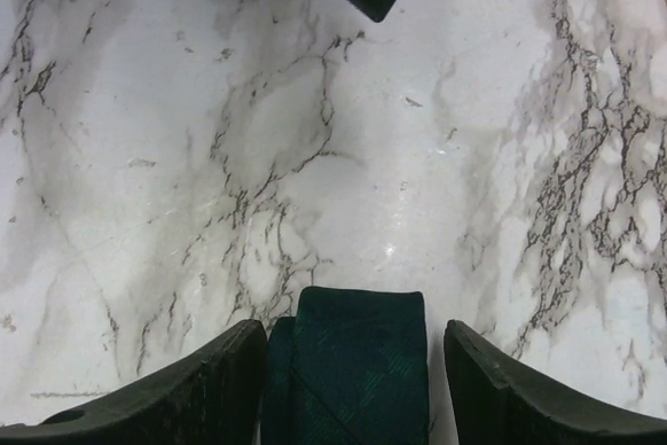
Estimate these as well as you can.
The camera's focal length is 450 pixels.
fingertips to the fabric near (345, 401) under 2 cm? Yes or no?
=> No
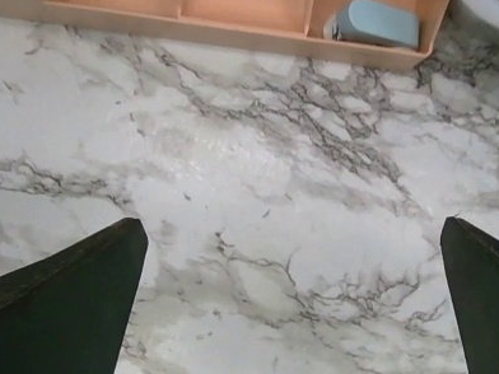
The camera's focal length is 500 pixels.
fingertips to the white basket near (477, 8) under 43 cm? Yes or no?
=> Yes
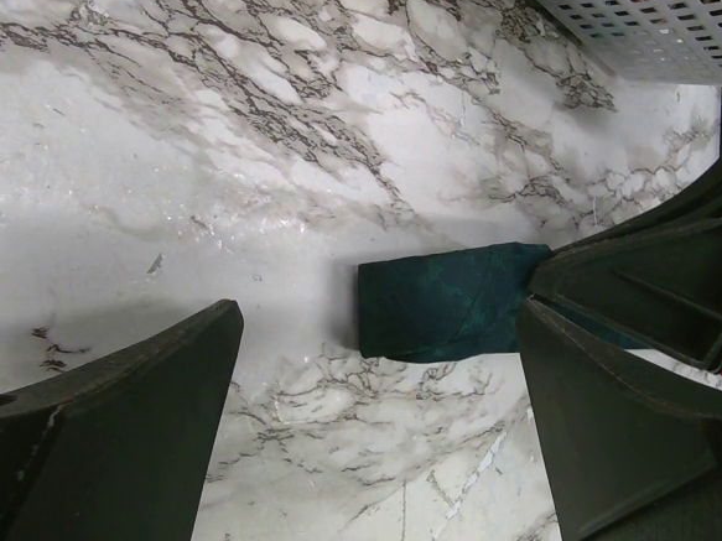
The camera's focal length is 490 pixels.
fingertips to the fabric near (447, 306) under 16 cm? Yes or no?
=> Yes
